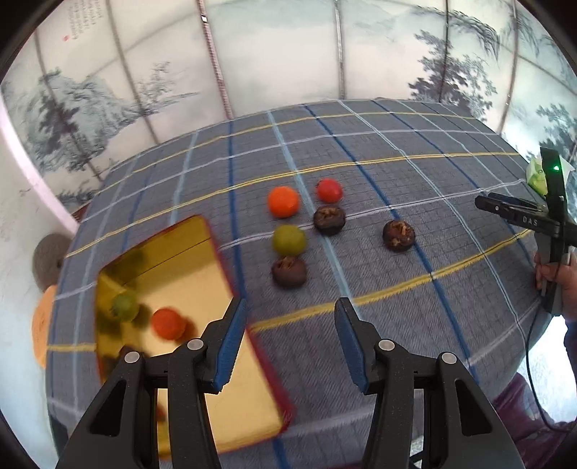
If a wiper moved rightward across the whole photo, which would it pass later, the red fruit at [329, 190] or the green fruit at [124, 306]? the red fruit
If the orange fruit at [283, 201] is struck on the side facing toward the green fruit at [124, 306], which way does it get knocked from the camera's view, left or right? right
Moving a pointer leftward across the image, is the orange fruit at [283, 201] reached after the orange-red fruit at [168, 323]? no
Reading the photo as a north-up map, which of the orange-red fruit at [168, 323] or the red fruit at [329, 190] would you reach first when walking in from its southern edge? the orange-red fruit
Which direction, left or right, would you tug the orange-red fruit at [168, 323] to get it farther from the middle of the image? left
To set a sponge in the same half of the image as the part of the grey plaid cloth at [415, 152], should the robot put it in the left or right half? right
